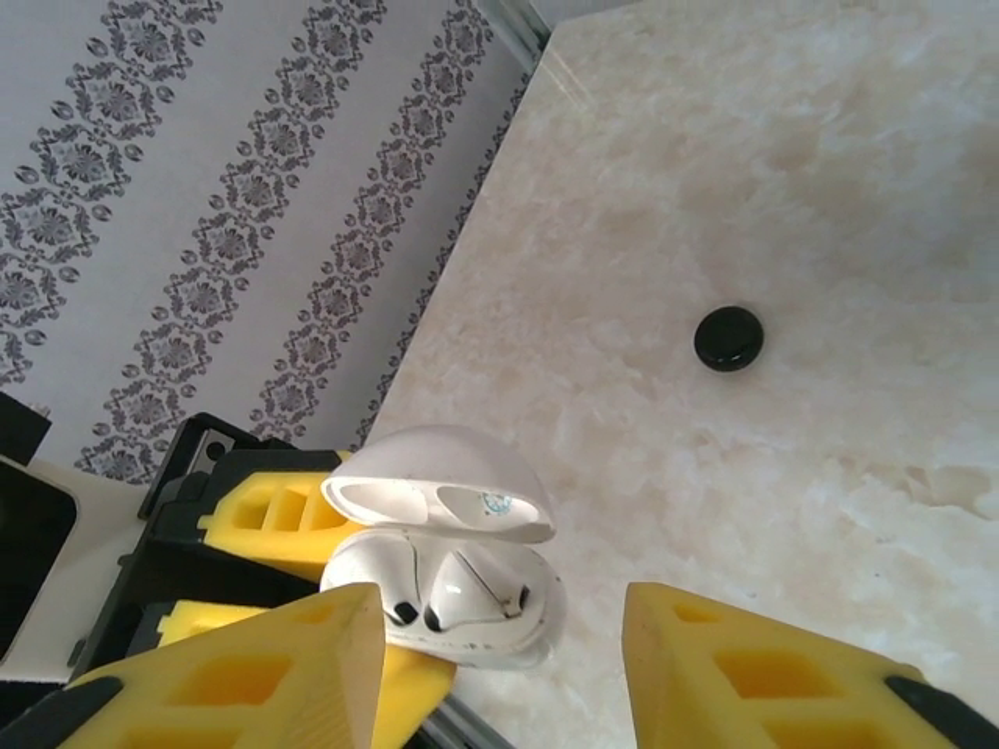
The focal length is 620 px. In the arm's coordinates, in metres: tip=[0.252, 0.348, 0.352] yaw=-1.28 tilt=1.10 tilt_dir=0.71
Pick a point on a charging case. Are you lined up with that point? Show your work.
Charging case: pixel (453, 506)
Spot straight below the gripper: (894, 678)
Error right in the picture ≈ -0.016 m
Error up in the picture ≈ 0.021 m
Picture right, in the arm's axes = (cos(yaw), sin(yaw)) = (cos(-1.28), sin(-1.28)) = (0.287, -0.958)
Picture up, in the arm's axes = (-sin(yaw), cos(yaw)) = (0.958, 0.287)
Move = error right × picture right + error up × picture up = -0.016 × (0.287, -0.958) + 0.021 × (0.958, 0.287) = (0.016, 0.021) m
New position = tip + move = (0.252, 0.348) + (0.016, 0.021) = (0.268, 0.369) m
Distance to move = √(0.016² + 0.021²) = 0.026 m
Lined up (within 0.02 m)? 0.026 ≥ 0.02, so no
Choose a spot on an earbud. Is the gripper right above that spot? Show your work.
Earbud: pixel (473, 592)
Spot straight below the gripper: (894, 678)
Error right in the picture ≈ -0.013 m
Error up in the picture ≈ 0.006 m
Picture right, in the arm's axes = (cos(yaw), sin(yaw)) = (cos(-1.28), sin(-1.28)) = (0.287, -0.958)
Picture up, in the arm's axes = (-sin(yaw), cos(yaw)) = (0.958, 0.287)
Move = error right × picture right + error up × picture up = -0.013 × (0.287, -0.958) + 0.006 × (0.958, 0.287) = (0.002, 0.014) m
New position = tip + move = (0.252, 0.348) + (0.002, 0.014) = (0.254, 0.362) m
Distance to move = √(0.002² + 0.014²) = 0.014 m
Lined up (within 0.02 m)? 0.014 < 0.02, so yes
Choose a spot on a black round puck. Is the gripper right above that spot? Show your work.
Black round puck: pixel (729, 334)
Spot straight below the gripper: (894, 678)
Error right in the picture ≈ -0.040 m
Error up in the picture ≈ 0.225 m
Picture right, in the arm's axes = (cos(yaw), sin(yaw)) = (cos(-1.28), sin(-1.28)) = (0.287, -0.958)
Picture up, in the arm's axes = (-sin(yaw), cos(yaw)) = (0.958, 0.287)
Move = error right × picture right + error up × picture up = -0.040 × (0.287, -0.958) + 0.225 × (0.958, 0.287) = (0.204, 0.103) m
New position = tip + move = (0.252, 0.348) + (0.204, 0.103) = (0.456, 0.451) m
Distance to move = √(0.204² + 0.103²) = 0.229 m
Lined up (within 0.02 m)? 0.229 ≥ 0.02, so no
